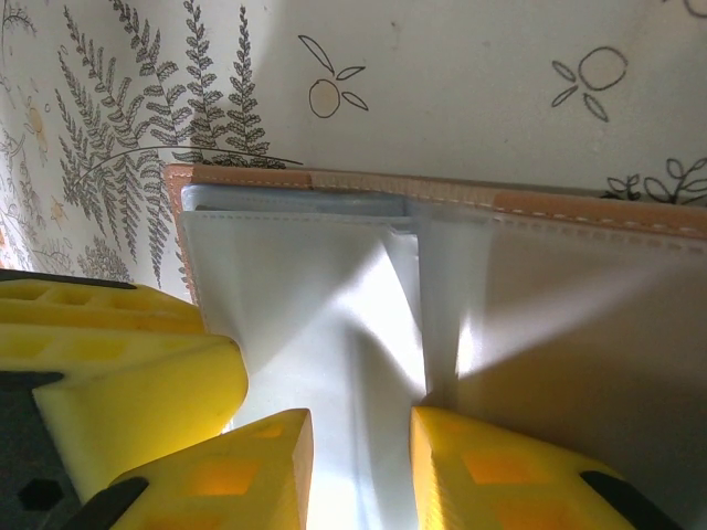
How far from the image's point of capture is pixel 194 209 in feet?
0.390

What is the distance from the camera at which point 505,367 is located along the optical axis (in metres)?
0.082

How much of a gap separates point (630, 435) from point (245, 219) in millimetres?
93

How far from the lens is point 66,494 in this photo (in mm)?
70

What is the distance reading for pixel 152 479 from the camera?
6.3 cm

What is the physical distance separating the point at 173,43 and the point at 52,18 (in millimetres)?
79

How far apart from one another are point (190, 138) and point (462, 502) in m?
0.116

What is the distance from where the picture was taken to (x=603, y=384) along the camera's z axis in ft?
0.236

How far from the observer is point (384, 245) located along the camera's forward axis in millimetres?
90

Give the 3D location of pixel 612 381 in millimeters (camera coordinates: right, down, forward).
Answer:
(42, 19, 71)

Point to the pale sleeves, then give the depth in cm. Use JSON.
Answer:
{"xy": [320, 298], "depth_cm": 10.4}

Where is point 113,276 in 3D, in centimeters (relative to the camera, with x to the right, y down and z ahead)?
(-11.3, 0.6, 19.8)

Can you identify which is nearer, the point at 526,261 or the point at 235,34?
the point at 526,261

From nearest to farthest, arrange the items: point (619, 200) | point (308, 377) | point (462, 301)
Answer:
point (619, 200) → point (462, 301) → point (308, 377)

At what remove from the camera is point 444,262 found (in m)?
0.084

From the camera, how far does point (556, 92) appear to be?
0.064 metres

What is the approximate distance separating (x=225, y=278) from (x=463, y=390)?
0.068 metres

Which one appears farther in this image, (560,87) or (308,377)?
(308,377)
